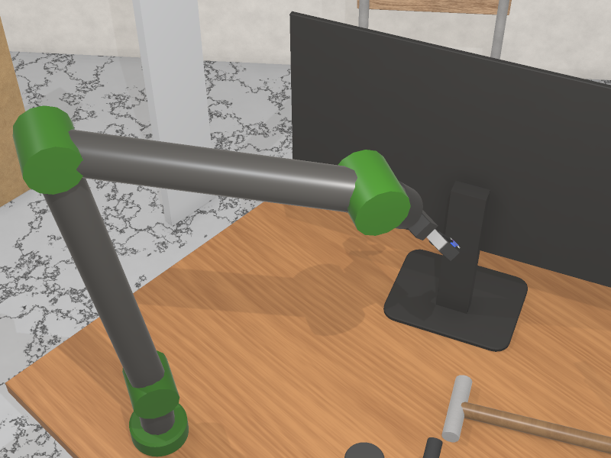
- The hammer at (512,421) to the monitor at (466,163), how far, in metres? Roughly is fine.
= 0.4
- Camera distance of the monitor at (466,163), in metres? Roughly is fine.
= 1.5
- I need to know: is the spot at pixel (285,102) nearer the camera than the hammer at (512,421) is?
= no
- How much more distant from the viewpoint is the spot at pixel (522,304) than the spot at pixel (583,172), in metres? Roughly is fine.
= 0.3
- Depth reading at the spot at pixel (564,1), in metres? Roughly is fine.
= 3.5
- ok so the spot at pixel (450,75) and the spot at pixel (7,1), which one is further away from the camera in this shot
= spot at pixel (7,1)
- Tell me how far into the scene the spot at pixel (526,74) sits, measured from the camera. [metres] Roughly is fine.
= 1.4
